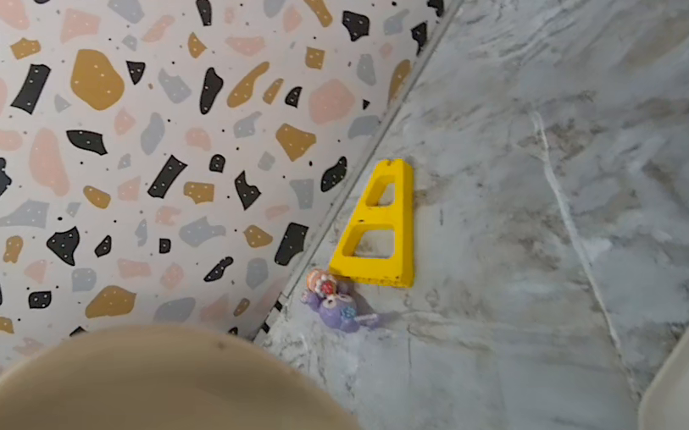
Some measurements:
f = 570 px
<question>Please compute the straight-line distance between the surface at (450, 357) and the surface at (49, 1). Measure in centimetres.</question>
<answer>48.9</answer>
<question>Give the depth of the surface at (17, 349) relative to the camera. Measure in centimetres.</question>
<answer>60.3</answer>
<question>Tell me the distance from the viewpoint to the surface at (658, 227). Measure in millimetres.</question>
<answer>476</answer>
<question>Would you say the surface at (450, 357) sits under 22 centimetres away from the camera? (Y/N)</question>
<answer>N</answer>
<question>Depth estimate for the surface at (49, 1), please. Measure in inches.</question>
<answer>20.4</answer>
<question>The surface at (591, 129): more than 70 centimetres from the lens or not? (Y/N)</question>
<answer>N</answer>
